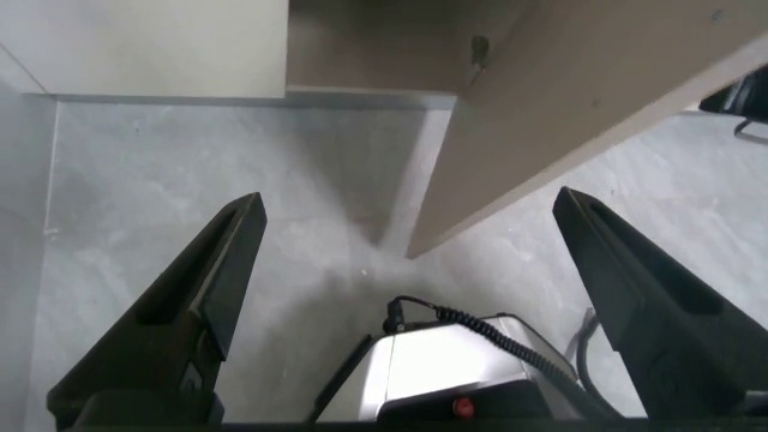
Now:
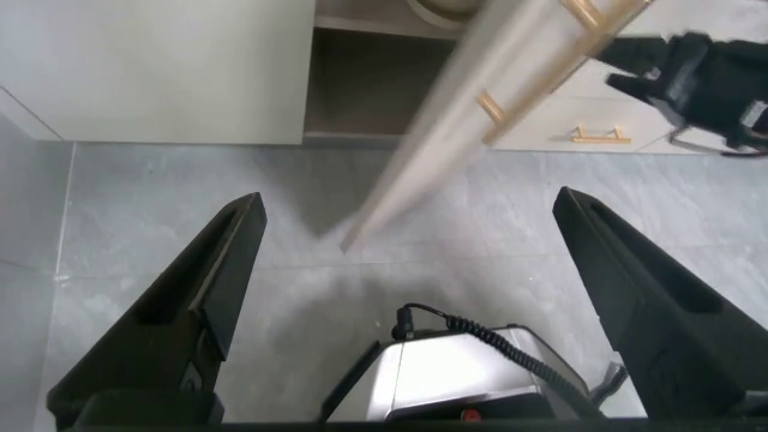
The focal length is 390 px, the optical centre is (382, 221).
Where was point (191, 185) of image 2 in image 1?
[177, 142]
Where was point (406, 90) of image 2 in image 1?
[384, 46]
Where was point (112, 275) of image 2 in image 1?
[102, 229]
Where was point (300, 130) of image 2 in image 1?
[282, 86]
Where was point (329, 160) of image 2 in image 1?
[312, 118]
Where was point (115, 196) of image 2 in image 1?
[102, 153]
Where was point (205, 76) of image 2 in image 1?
[189, 16]
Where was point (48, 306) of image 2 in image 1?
[39, 258]
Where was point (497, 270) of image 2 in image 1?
[478, 222]
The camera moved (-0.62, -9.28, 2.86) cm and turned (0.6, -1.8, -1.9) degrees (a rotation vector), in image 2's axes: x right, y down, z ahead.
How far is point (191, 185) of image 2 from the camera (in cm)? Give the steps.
In image 1: (177, 142)
Lens distortion: small
Corrected for the turn = (177, 142) rotated by (-0.6, 1.8, 1.9) degrees = (195, 141)
Disparity in y = 141 - 185 = -44 px
Pixels from centre = 141 - 221 = -80 px
Depth = (focal length · move down - pixels from centre · move ahead) / disparity = (390 · (-9.28) - (-80) · 2.86) / (-44) = (-3619.2 - (-228.8)) / (-44) = -3390.4 / (-44) = 77.1 cm
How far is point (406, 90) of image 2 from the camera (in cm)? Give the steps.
In image 1: (384, 46)
Lens distortion: small
Corrected for the turn = (384, 46) rotated by (-0.6, 1.8, 1.9) degrees = (402, 51)
Disparity in y = 51 - 90 = -39 px
Pixels from centre = 51 - 221 = -170 px
Depth = (focal length · move down - pixels from centre · move ahead) / disparity = (390 · (-9.28) - (-170) · 2.86) / (-39) = (-3619.2 - (-486.2)) / (-39) = -3133 / (-39) = 80.3 cm
